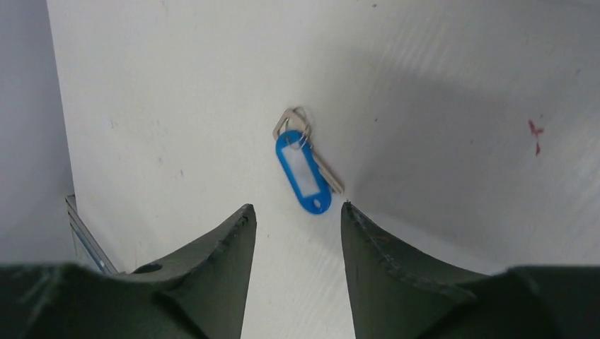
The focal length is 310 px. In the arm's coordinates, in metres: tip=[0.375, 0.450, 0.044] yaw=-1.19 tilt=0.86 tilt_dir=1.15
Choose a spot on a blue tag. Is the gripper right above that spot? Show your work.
Blue tag: pixel (309, 183)
Spot straight below the gripper: (320, 197)
Gap right in the picture ~ -0.007 m
Gap up in the picture ~ 0.006 m
Picture right, in the arm's axes = (cos(yaw), sin(yaw)) = (cos(-1.19), sin(-1.19)) = (0.372, -0.928)
Picture up, in the arm's axes = (-sin(yaw), cos(yaw)) = (0.928, 0.372)
Move = gap right * picture right + gap up * picture up = -0.007 * (0.372, -0.928) + 0.006 * (0.928, 0.372) = (0.003, 0.009) m
Target = tip + move = (0.375, 0.450) + (0.003, 0.009) = (0.378, 0.459) m
Length of the move = sqrt(0.003**2 + 0.009**2) = 0.009 m
Lined up (within 0.02 m)? 0.009 < 0.02, so yes
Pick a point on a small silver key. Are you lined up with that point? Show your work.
Small silver key: pixel (292, 116)
Spot straight below the gripper: (320, 197)
Gap right in the picture ~ -0.019 m
Gap up in the picture ~ 0.041 m
Picture right, in the arm's axes = (cos(yaw), sin(yaw)) = (cos(-1.19), sin(-1.19)) = (0.372, -0.928)
Picture up, in the arm's axes = (-sin(yaw), cos(yaw)) = (0.928, 0.372)
Move = gap right * picture right + gap up * picture up = -0.019 * (0.372, -0.928) + 0.041 * (0.928, 0.372) = (0.031, 0.033) m
Target = tip + move = (0.375, 0.450) + (0.031, 0.033) = (0.406, 0.483) m
Length of the move = sqrt(0.031**2 + 0.033**2) = 0.045 m
Lined up (within 0.02 m)? 0.045 >= 0.02, so no
